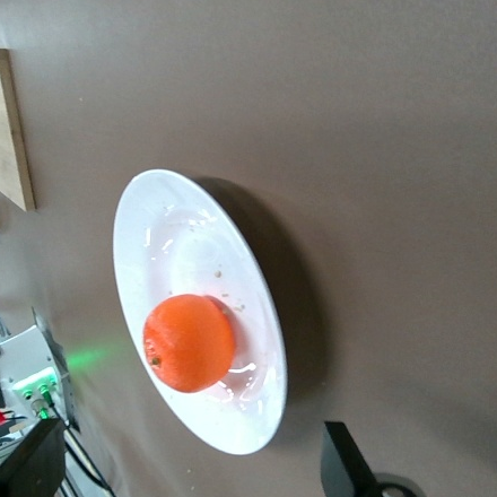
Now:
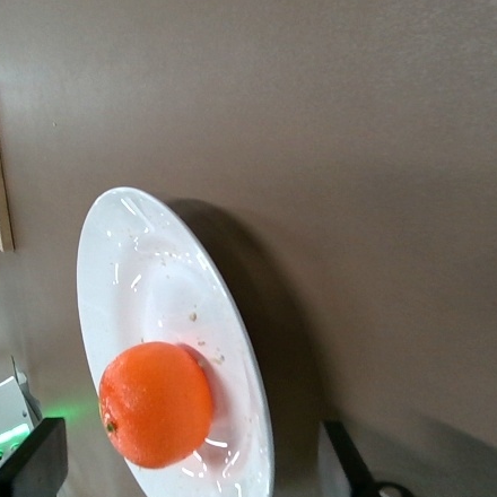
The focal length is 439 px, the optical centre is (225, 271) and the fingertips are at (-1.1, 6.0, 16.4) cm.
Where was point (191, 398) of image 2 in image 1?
[218, 338]
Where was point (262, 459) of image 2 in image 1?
[278, 384]
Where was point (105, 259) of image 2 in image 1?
[140, 225]
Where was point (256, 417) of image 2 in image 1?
[273, 350]
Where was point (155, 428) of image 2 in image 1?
[192, 361]
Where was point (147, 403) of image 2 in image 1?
[185, 342]
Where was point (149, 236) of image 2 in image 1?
[180, 208]
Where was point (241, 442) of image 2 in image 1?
[258, 371]
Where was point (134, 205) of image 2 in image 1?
[169, 183]
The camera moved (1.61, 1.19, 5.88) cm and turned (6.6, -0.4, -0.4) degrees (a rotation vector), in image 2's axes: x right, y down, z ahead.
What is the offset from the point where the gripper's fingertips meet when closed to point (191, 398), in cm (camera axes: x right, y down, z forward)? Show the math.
Match in image 1: (218, 338)
Lens distortion: small
With the camera's turn undone = (218, 338) rotated by (-6.6, 0.4, 0.4) degrees = (220, 391)
Disparity in x = 220 − 191 = 29 px
Pixels from centre = 220 − 225 = -5 px
Depth = (focal length × move right − pixels from centre × move ahead) ÷ disparity = (439 × 1.61 − (-5) × 5.88) ÷ 29 = (706.79 − (-29.4)) ÷ 29 = 736.19 ÷ 29 = 25.4 cm
Right of the camera = (x − centre x) × depth ÷ focal length = (191 − 225) × 25.4 ÷ 439 = -2.0 cm
Down from the camera = (y − centre y) × depth ÷ focal length = (398 − 271) × 25.4 ÷ 439 = 7.3 cm
From the fingertips = (right, down, depth) − fingertips = (-2.0, 7.3, 25.4) − (-1.1, 6.0, 16.4) = (-0.9, 1.3, 9.0) cm
Would the fingertips close on that exact spot? no
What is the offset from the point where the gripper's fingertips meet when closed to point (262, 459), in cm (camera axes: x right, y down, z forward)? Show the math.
Match in image 1: (278, 384)
Lens distortion: small
With the camera's turn undone = (278, 384) rotated by (-6.6, 0.4, 0.4) degrees = (282, 440)
Disparity in x = 282 − 262 = 20 px
Pixels from centre = 282 − 225 = 57 px
Depth = (focal length × move right − pixels from centre × move ahead) ÷ disparity = (439 × 1.61 − 57 × 5.88) ÷ 20 = (706.79 − 335.16) ÷ 20 = 371.63 ÷ 20 = 18.6 cm
Right of the camera = (x − centre x) × depth ÷ focal length = (262 − 225) × 18.6 ÷ 439 = 1.6 cm
Down from the camera = (y − centre y) × depth ÷ focal length = (459 − 271) × 18.6 ÷ 439 = 8.0 cm
From the fingertips = (right, down, depth) − fingertips = (1.6, 8.0, 18.6) − (-1.1, 6.0, 16.4) = (2.7, 2.0, 2.2) cm
Would the fingertips close on that exact spot? no
